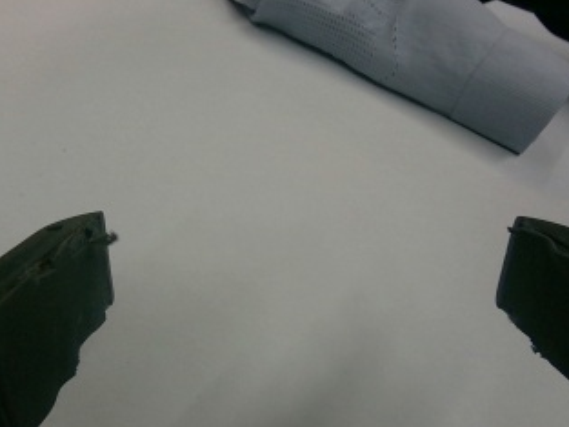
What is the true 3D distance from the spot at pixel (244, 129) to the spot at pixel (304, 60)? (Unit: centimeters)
approximately 11.1 centimeters
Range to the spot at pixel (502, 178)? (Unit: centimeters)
approximately 25.6 centimeters
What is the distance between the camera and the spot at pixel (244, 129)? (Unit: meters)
approximately 0.238 meters
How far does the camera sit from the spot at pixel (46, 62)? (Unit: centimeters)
approximately 24.6 centimeters
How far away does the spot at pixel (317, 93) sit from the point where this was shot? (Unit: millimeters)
approximately 283 millimeters
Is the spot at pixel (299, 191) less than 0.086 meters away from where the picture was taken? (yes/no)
no
